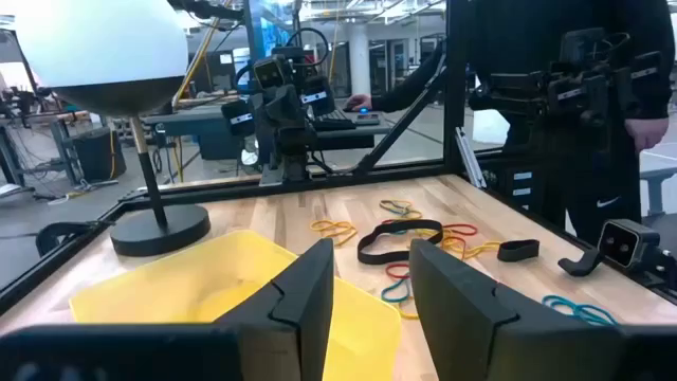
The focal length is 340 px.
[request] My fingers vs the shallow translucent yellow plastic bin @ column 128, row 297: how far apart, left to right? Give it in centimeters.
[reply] 21.8 centimeters left to line up with the shallow translucent yellow plastic bin @ column 128, row 297.
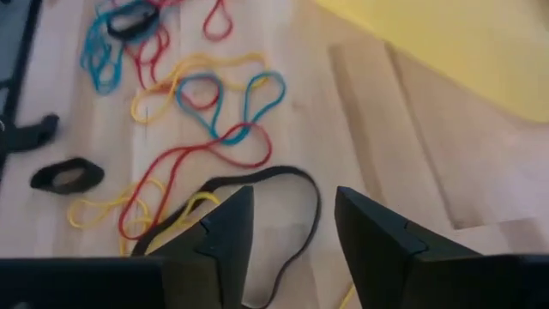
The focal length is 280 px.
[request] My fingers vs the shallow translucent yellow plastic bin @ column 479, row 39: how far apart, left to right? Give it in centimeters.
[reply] 13.7 centimeters right to line up with the shallow translucent yellow plastic bin @ column 479, row 39.
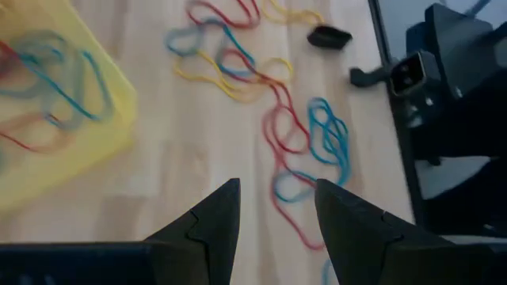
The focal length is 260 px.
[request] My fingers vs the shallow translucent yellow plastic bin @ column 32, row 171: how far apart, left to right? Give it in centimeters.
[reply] 17.9 centimeters left to line up with the shallow translucent yellow plastic bin @ column 32, row 171.
